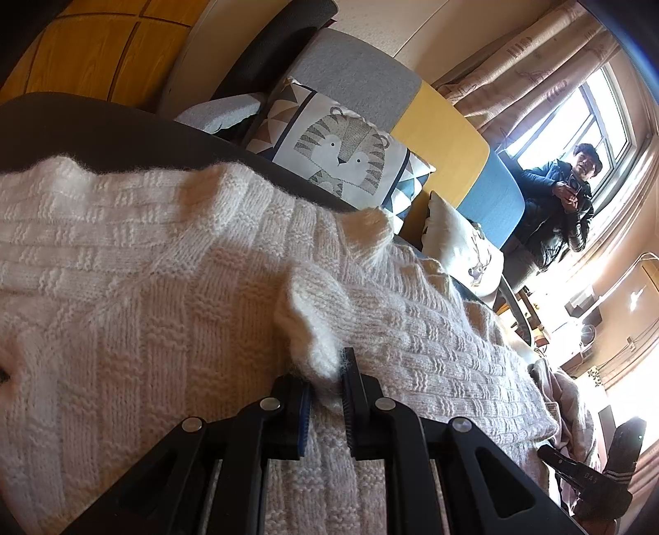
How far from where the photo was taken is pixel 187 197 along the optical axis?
125 millimetres

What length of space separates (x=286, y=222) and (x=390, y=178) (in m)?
0.57

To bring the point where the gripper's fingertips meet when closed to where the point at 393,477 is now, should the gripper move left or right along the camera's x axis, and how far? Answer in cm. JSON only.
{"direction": "right", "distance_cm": 1.7}

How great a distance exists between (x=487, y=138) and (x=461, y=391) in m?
1.12

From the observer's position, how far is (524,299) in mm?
1098

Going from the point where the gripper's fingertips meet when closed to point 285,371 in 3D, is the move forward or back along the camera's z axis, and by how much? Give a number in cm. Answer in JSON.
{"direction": "back", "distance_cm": 2.8}

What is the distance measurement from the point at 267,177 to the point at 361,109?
59.8 cm

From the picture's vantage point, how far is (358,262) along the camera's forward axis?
0.18 metres

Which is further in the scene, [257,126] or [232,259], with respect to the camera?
[257,126]

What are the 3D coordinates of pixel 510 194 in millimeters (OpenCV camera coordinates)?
(828, -396, 842)

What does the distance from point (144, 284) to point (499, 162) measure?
1.16 metres

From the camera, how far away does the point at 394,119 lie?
0.65 metres

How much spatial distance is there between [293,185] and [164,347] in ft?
0.74

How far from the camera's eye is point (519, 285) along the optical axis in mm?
1110

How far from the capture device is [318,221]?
18.2cm

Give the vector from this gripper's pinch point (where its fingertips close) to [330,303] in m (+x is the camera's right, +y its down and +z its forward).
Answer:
(0.003, -0.024, 0.001)

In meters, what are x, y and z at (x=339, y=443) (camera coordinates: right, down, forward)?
(0.006, 0.070, 0.092)

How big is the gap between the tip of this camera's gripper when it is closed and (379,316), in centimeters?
4.4

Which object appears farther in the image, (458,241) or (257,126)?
(458,241)

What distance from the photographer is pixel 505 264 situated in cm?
109.8

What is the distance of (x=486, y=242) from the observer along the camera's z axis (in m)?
0.83

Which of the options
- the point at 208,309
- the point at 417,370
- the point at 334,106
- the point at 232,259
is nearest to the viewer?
the point at 208,309

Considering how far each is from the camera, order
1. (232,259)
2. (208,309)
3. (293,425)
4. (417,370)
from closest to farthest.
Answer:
(293,425) → (208,309) → (232,259) → (417,370)

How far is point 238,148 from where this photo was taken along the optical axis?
252 millimetres

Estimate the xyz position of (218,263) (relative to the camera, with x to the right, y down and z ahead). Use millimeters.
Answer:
(-52, -9, 114)

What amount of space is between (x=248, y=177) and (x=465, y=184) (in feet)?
2.96

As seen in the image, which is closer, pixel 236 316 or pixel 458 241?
pixel 236 316
